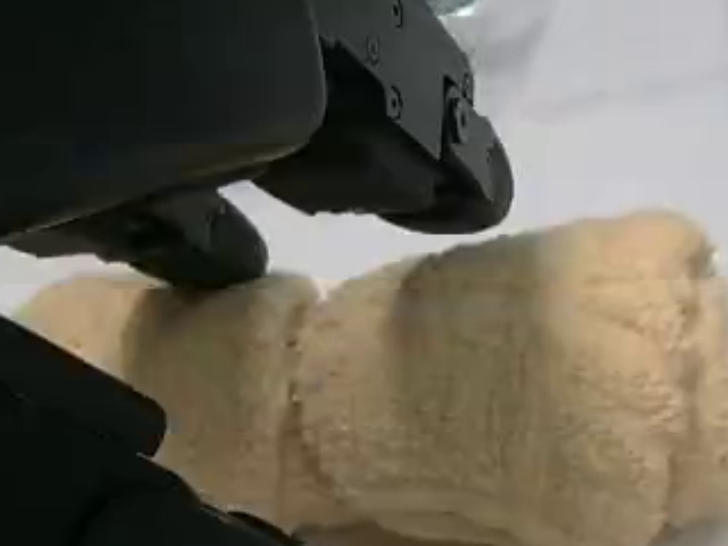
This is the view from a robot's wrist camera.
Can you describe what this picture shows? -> Black gripper fingers are held close to a soft-looking, tan, textured item lying against a white background.
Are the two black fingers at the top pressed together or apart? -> They are apart, with a gap between their tips.
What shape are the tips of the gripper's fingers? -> Rounded
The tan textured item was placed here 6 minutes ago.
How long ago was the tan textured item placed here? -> It was placed here 6 minutes ago.
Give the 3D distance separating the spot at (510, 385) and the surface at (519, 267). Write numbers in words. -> Two centimetres
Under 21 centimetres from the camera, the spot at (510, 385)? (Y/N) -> Y
